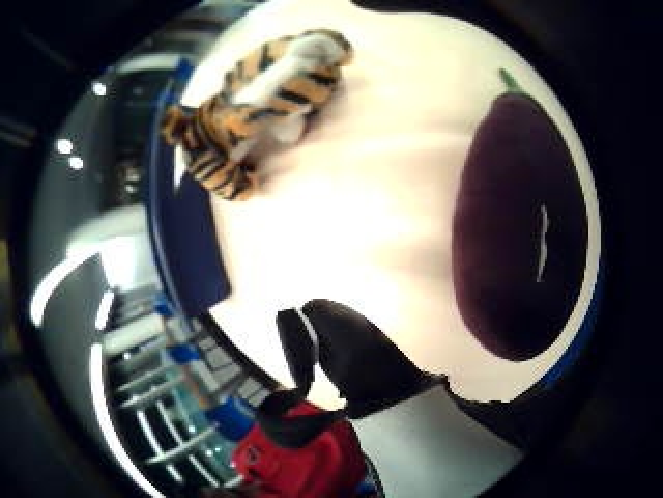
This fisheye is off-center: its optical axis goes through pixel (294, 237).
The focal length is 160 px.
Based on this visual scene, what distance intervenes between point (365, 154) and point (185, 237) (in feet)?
0.797

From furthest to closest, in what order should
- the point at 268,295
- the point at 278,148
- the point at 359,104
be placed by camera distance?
the point at 268,295, the point at 278,148, the point at 359,104

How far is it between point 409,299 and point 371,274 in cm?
3.3

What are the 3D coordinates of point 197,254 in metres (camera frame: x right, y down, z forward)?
(-0.150, 0.024, 0.224)

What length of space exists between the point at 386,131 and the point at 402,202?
0.150 ft

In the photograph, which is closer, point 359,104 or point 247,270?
point 359,104

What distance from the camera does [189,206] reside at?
215 mm

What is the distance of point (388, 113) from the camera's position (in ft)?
0.245

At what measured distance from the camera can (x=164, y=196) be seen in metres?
0.179

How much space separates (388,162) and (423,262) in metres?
0.067

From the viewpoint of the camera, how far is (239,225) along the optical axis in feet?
0.672

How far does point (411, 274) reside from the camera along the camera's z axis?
91 millimetres

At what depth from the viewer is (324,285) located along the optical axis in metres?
0.139

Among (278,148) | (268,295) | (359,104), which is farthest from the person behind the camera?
(268,295)

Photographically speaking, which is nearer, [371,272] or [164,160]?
[371,272]

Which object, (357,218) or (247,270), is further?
(247,270)

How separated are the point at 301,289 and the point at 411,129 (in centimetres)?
15.9

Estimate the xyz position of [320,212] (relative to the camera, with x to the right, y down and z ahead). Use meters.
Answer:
(0.020, -0.021, 0.125)

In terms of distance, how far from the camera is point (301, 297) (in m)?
0.161

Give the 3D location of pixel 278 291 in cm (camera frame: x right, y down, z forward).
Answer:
(-1.9, 6.2, 18.2)

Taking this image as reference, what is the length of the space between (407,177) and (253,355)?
1.301ft

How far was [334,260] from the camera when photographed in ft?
0.416

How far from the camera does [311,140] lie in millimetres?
113
